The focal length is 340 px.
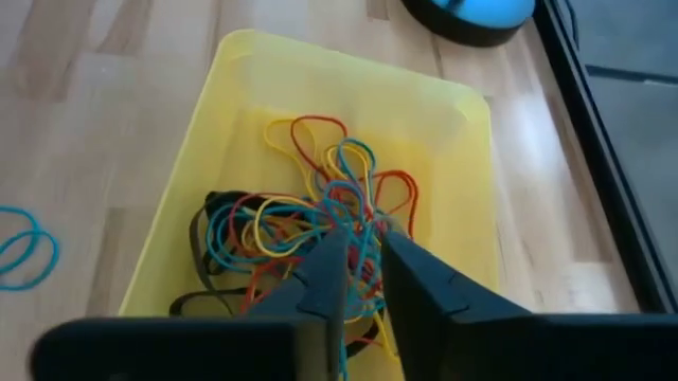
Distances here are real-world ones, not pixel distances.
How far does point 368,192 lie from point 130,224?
0.525 ft

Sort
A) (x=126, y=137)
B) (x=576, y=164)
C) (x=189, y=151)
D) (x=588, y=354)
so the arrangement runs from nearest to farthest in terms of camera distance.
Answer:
(x=588, y=354), (x=189, y=151), (x=126, y=137), (x=576, y=164)

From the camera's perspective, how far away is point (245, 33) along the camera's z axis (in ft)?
0.73

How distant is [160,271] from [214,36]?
0.695 feet

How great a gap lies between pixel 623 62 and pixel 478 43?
2001mm

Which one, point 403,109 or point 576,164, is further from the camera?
point 576,164

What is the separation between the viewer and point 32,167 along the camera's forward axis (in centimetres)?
22.8

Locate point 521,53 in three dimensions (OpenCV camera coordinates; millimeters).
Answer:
(202, -147, 375)

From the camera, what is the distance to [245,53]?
0.753 feet

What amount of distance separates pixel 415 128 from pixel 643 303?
0.24m

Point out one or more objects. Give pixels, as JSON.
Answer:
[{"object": "tangled rubber bands", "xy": [307, 238]}]

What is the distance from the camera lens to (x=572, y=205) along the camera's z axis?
0.31m

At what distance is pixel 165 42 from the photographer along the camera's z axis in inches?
11.32

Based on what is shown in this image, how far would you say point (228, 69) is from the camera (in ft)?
0.75

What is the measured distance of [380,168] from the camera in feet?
0.92

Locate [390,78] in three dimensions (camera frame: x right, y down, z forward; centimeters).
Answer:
(3.8, -7.8, 24.7)

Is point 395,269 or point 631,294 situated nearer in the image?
point 395,269

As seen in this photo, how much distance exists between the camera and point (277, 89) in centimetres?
26.7
